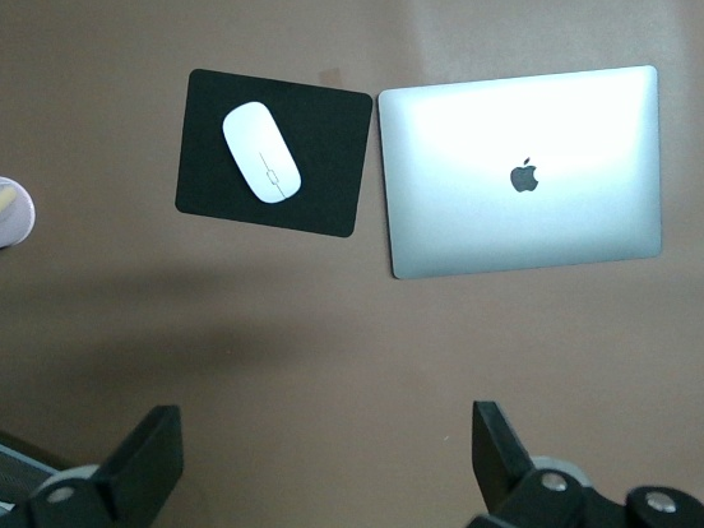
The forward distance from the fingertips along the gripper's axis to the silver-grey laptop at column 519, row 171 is 390 mm.
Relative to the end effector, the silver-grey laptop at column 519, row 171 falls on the right.
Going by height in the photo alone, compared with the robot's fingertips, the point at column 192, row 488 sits lower.
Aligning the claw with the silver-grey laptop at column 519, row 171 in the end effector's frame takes 185 mm to the right and 90 mm up.
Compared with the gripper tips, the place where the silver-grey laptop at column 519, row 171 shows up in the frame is higher.
